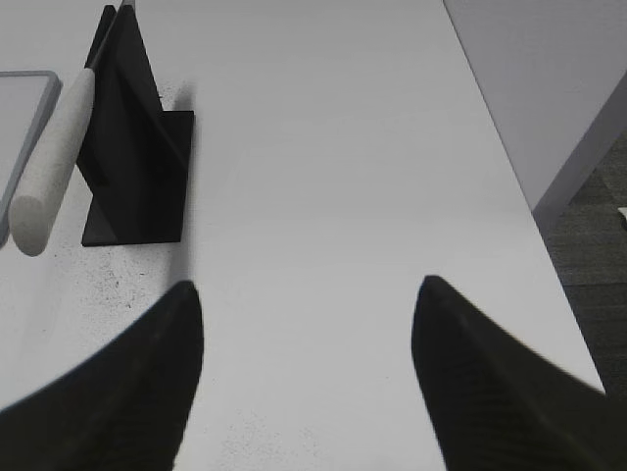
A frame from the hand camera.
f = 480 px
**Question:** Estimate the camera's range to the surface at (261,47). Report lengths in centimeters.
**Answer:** ~55.1 cm

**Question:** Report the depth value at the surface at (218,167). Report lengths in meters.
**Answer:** ~0.445 m

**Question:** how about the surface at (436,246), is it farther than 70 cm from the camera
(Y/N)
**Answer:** N

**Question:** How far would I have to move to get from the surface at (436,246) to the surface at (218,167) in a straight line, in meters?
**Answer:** ~0.208 m

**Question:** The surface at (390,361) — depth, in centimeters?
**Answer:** ~34.3 cm

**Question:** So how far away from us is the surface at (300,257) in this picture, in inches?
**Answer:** ~15.4 in

